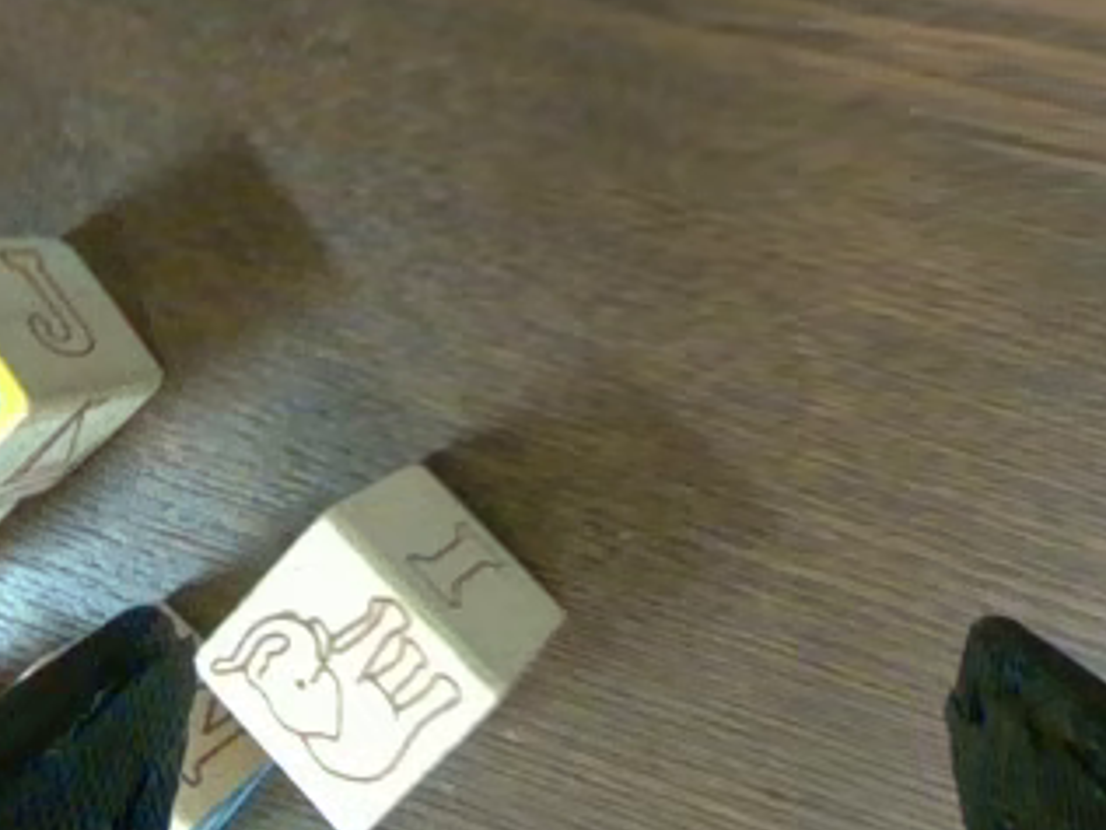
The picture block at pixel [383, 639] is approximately 3.8 cm in width.
